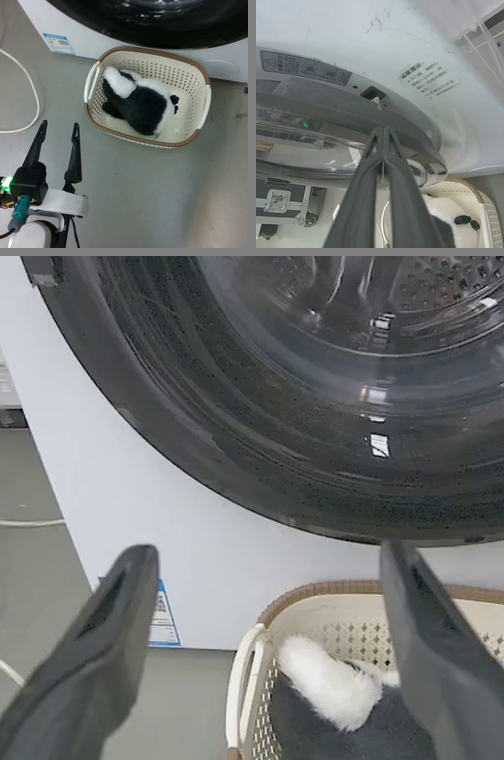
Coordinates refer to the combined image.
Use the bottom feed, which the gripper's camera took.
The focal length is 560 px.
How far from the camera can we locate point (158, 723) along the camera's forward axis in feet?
1.904

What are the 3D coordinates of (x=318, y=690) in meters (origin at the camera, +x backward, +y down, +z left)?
(-0.442, 0.148, -0.053)

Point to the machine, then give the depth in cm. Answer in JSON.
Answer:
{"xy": [105, 508], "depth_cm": 50.2}

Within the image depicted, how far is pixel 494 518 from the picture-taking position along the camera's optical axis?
390mm

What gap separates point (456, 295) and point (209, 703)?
0.453 metres

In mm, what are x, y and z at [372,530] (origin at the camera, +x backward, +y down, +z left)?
(-417, 17, -90)

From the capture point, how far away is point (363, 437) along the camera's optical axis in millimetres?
394

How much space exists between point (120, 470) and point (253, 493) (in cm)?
12.6

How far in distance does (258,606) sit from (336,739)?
15.6 cm

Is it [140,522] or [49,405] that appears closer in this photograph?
[49,405]

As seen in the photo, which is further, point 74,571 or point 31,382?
point 74,571

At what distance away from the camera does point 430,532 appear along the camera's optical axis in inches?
16.07

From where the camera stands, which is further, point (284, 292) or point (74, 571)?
point (74, 571)

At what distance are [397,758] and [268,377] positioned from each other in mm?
300

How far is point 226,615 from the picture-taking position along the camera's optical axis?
1.874ft

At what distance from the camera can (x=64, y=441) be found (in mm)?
462

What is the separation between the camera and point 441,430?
15.06 inches

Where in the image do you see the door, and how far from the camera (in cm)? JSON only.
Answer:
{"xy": [198, 394], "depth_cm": 38.4}

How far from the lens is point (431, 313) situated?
39.2 centimetres
